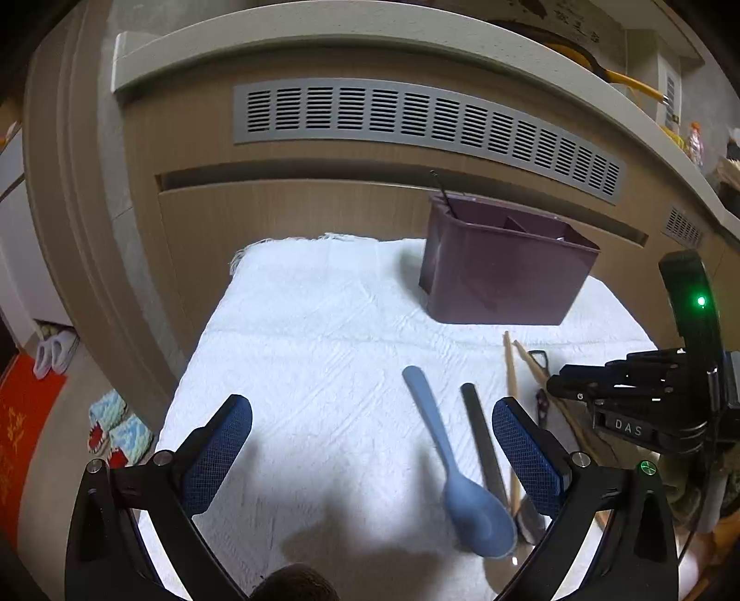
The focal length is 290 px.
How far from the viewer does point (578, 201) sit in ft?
1.08

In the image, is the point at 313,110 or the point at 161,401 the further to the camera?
the point at 161,401

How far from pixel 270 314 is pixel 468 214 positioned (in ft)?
0.74

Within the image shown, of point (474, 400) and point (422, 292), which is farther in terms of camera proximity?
point (422, 292)

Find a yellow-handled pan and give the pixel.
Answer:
(625, 79)

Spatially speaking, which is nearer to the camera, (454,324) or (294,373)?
(294,373)

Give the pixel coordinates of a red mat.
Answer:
[23,439]

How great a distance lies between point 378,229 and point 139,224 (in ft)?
1.28

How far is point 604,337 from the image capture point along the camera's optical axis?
0.28 m

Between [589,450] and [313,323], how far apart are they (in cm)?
26.9

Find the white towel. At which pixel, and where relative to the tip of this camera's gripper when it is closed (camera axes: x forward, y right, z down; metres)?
(301, 347), offset (0.100, -0.058, -0.006)

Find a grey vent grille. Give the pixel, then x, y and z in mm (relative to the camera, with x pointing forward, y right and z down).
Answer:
(416, 120), at (279, 54, -227)

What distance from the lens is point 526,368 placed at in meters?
0.23

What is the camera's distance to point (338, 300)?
283 mm

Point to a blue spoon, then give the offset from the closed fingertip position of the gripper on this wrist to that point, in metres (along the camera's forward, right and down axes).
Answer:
[444,453], offset (0.036, 0.049, 0.059)

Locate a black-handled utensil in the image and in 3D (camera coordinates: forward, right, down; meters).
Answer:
[481, 449], at (0.169, 0.076, 0.094)

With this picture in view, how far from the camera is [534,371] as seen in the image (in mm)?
227

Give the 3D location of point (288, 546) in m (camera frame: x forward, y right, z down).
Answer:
(0.112, -0.046, 0.129)

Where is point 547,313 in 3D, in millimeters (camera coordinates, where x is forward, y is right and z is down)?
(274, 196, 2)

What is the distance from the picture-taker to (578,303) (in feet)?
1.08

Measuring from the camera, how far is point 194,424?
162mm

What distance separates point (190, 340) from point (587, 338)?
0.67 m

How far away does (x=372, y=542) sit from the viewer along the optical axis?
120 millimetres
